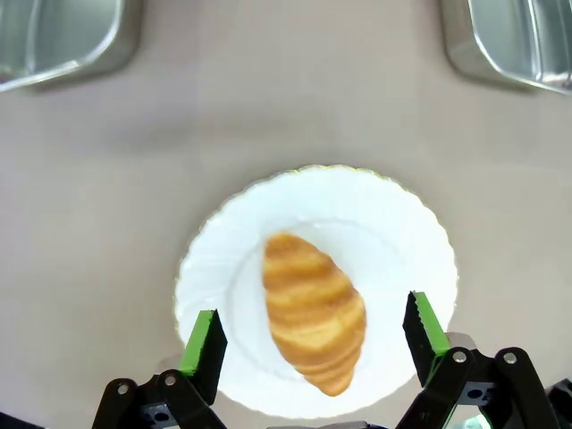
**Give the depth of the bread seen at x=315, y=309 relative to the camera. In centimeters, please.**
20.5 centimeters

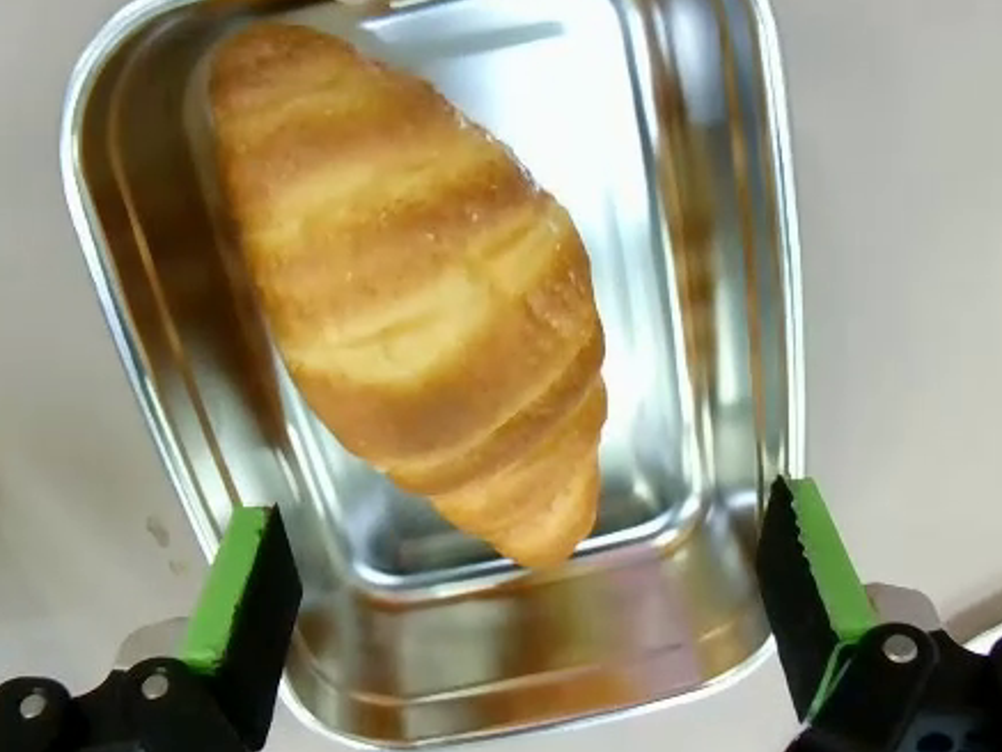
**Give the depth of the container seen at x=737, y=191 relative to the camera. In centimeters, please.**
16.2 centimeters

